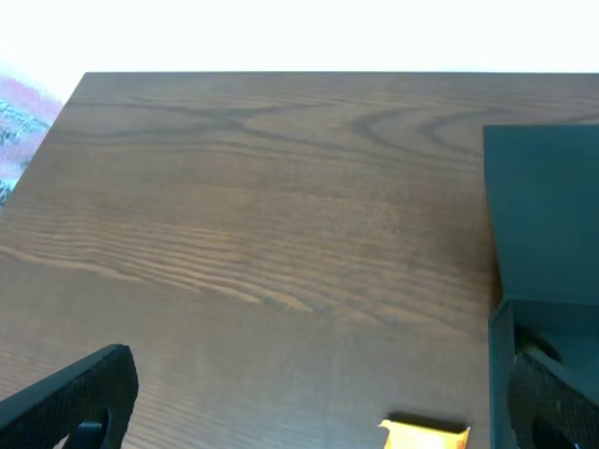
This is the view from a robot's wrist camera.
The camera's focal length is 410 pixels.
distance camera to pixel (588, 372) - 35 cm
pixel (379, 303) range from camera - 42 cm
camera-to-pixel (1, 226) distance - 61 cm
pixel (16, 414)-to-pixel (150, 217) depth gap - 49 cm
